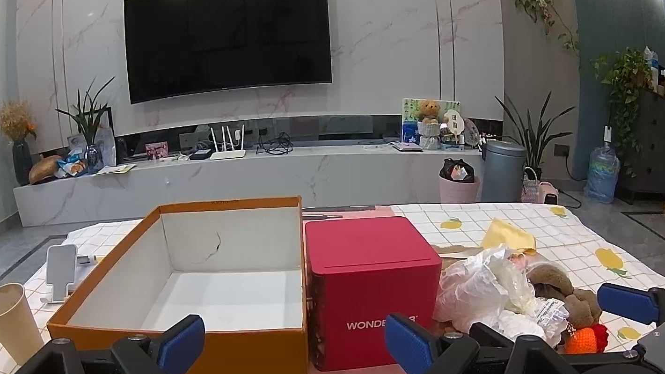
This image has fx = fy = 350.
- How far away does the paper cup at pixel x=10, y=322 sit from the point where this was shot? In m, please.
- about 0.287 m
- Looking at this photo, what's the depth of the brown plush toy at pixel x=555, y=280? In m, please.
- about 0.316 m
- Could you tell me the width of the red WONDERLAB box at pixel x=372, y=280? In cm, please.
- about 11.8 cm
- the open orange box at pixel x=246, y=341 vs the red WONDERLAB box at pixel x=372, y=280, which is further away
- the red WONDERLAB box
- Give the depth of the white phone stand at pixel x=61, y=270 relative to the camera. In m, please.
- about 0.457 m
